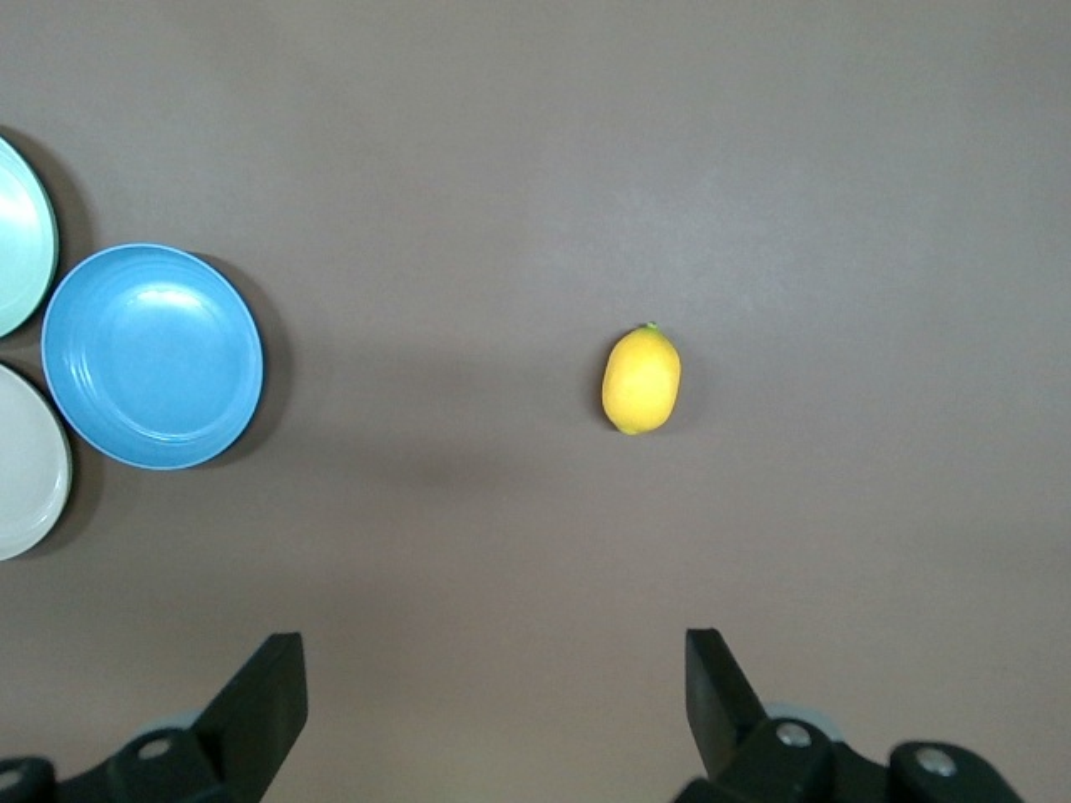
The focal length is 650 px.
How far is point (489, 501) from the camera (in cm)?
60.2
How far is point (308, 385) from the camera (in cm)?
59.3
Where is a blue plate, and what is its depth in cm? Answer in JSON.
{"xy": [151, 342], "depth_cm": 57.8}
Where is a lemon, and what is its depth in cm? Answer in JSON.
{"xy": [641, 380], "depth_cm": 51.8}
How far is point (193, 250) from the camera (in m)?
0.577
